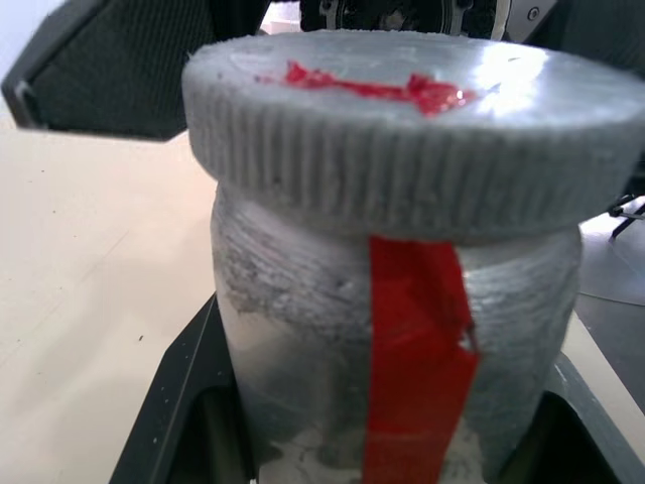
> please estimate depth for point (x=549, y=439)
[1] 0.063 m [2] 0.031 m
[1] 0.063 m
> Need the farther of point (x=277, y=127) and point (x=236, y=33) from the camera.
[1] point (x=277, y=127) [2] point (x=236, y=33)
[2] point (x=236, y=33)
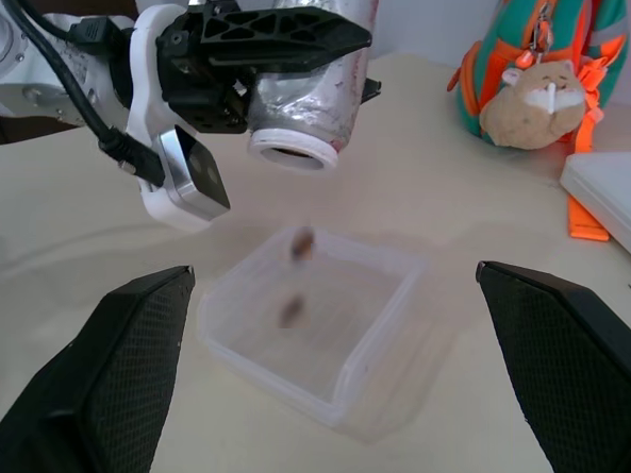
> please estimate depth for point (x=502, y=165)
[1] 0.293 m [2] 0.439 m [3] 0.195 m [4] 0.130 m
[2] 0.439 m
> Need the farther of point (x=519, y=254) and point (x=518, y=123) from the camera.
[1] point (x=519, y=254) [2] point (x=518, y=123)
[2] point (x=518, y=123)
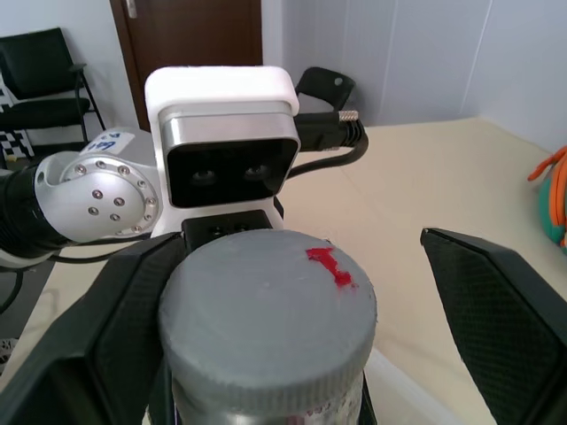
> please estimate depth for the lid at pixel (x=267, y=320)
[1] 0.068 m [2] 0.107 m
[1] 0.068 m
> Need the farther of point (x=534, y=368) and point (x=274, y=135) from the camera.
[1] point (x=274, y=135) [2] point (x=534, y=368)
[1] point (x=274, y=135)
